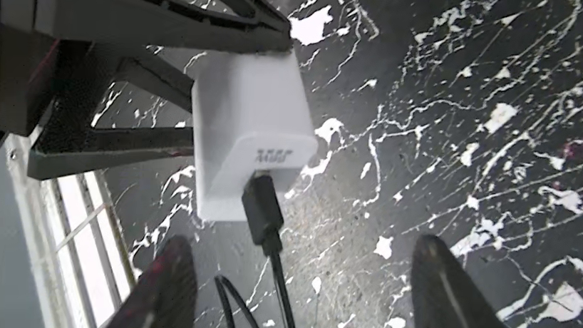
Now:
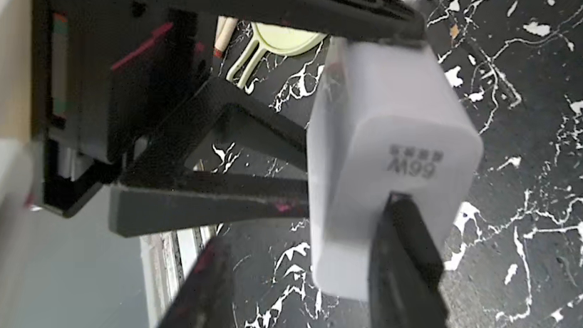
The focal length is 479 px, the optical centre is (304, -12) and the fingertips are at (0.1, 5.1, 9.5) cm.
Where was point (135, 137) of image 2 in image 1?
[46, 102]
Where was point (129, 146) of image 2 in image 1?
[41, 113]
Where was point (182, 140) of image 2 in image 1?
[85, 98]
